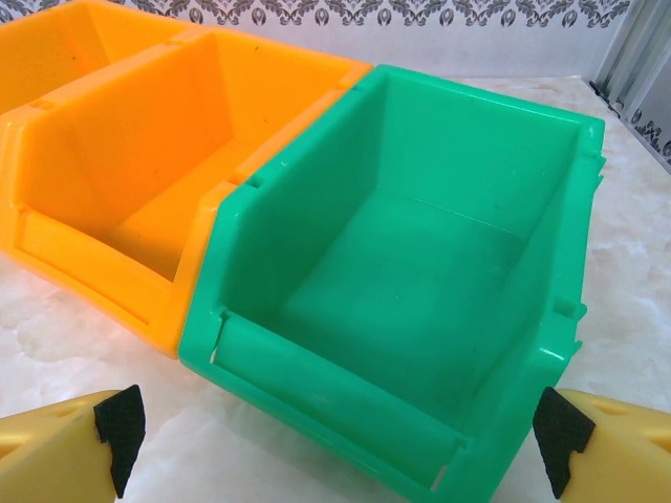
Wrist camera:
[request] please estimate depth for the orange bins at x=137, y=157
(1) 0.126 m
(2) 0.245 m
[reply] (2)
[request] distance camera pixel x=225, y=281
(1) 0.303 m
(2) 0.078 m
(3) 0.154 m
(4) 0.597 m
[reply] (3)
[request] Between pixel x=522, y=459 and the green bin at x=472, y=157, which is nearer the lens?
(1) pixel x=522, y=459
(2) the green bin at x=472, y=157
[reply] (1)
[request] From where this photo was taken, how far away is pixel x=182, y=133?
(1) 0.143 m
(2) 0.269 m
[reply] (2)
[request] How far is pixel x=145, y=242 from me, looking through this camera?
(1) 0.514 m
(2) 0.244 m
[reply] (2)
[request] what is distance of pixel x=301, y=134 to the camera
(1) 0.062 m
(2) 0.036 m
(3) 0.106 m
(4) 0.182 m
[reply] (4)
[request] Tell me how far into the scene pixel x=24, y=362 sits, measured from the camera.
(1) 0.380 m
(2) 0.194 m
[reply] (2)
